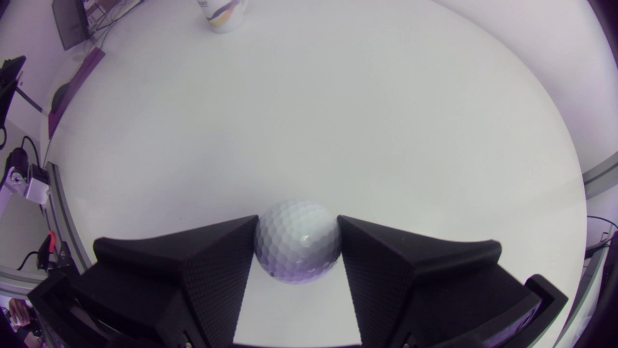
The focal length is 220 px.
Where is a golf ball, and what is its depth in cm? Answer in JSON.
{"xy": [296, 241], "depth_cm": 10.4}
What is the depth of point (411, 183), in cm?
22.2
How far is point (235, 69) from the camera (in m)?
0.305
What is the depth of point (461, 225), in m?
0.198
